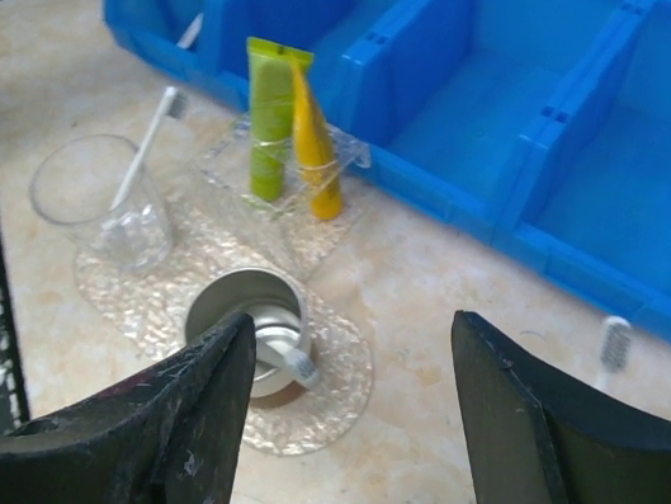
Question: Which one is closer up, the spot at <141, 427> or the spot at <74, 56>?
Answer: The spot at <141, 427>

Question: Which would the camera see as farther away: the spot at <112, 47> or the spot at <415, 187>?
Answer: The spot at <112, 47>

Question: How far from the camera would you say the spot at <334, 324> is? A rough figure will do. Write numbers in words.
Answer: Forty-three centimetres

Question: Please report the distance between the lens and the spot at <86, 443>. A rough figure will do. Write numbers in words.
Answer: Six centimetres

